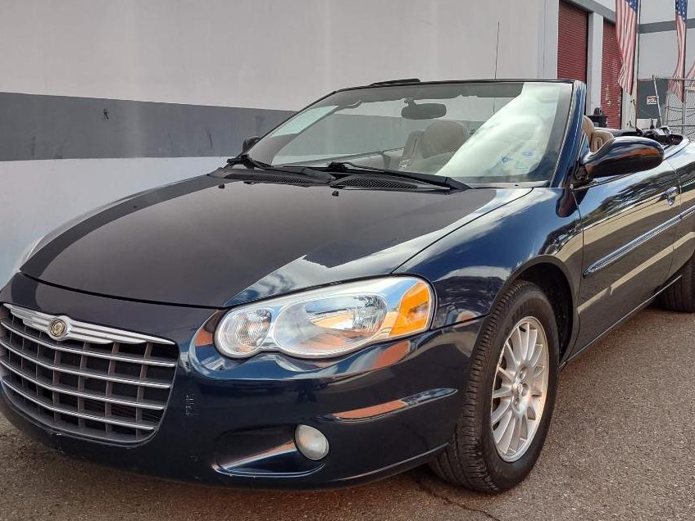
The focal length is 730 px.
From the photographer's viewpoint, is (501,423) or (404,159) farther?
(404,159)

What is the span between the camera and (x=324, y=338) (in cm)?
196

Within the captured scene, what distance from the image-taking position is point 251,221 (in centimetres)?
251

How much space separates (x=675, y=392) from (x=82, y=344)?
2.67 m

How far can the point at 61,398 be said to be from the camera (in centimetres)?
215

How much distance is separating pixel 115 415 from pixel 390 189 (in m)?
1.30

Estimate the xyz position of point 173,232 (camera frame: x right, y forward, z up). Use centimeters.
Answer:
(-60, 249, 10)

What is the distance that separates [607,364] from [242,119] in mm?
3407

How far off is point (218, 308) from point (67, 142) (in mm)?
2914

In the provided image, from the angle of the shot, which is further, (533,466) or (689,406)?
(689,406)

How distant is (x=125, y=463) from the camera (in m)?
2.03

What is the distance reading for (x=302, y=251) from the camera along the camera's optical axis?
2.22 metres

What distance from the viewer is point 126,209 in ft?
9.28

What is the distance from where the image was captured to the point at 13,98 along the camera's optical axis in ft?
13.5

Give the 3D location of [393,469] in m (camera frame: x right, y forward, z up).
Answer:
(0.13, 2.07, -0.59)

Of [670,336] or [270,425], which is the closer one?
[270,425]

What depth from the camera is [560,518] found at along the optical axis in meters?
2.32

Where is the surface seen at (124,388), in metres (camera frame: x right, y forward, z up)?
(-0.62, 2.02, -0.36)

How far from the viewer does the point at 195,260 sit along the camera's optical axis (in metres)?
2.23

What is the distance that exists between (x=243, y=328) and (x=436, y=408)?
60cm

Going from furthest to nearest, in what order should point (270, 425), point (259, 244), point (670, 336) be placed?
point (670, 336) > point (259, 244) > point (270, 425)

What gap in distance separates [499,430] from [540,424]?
11.1 inches

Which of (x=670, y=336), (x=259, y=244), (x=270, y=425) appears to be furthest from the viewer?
(x=670, y=336)
